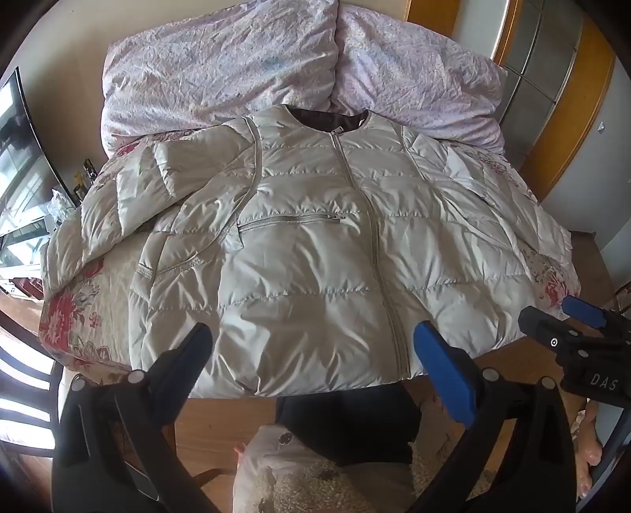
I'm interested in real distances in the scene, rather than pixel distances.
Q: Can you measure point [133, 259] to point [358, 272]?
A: 31.1 centimetres
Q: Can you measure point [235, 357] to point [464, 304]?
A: 25.0 centimetres
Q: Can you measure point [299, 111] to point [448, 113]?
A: 39.3 centimetres
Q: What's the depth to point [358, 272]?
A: 25.0 centimetres
